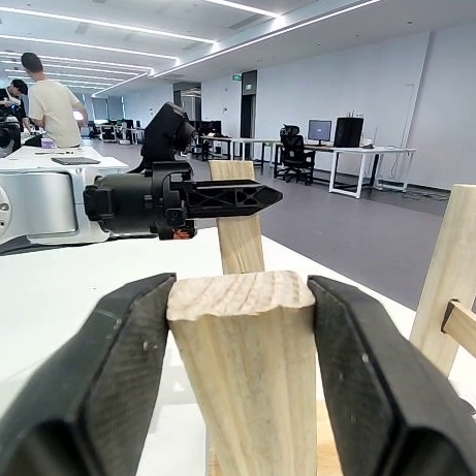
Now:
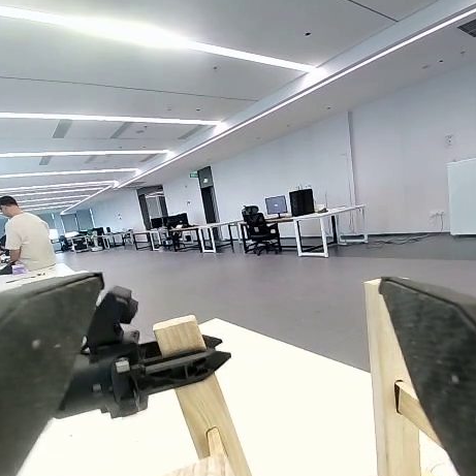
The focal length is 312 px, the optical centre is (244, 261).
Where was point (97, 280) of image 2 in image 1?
on the gripper
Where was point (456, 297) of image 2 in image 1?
on the gripper
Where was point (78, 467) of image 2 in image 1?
hidden
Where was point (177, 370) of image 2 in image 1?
moved
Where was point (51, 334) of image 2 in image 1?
on the gripper
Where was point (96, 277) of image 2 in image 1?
on the gripper
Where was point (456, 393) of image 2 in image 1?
on the gripper
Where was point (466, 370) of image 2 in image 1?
on the gripper
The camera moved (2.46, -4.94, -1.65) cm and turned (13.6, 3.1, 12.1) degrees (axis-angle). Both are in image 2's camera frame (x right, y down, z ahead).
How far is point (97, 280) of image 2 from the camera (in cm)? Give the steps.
Match in image 1: it moves with the camera, so can't triangulate
Estimated depth ≈ 10.4 cm
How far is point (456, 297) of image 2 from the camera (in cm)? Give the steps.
Match in image 1: it moves with the camera, so can't triangulate
Estimated depth ≈ 7.4 cm
